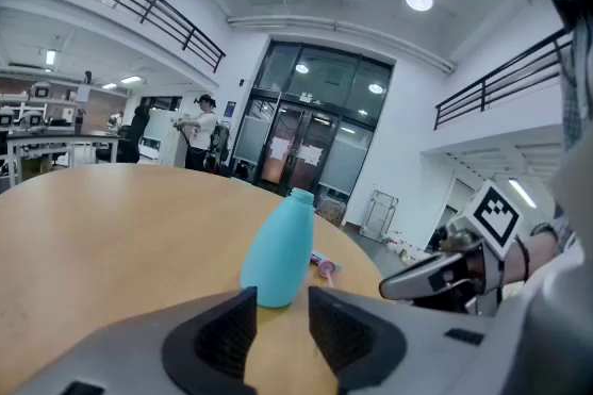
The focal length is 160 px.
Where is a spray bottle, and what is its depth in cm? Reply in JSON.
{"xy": [282, 252], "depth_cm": 19.5}
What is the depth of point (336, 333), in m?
0.08
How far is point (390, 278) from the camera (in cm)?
15.8
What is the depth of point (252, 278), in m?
0.21
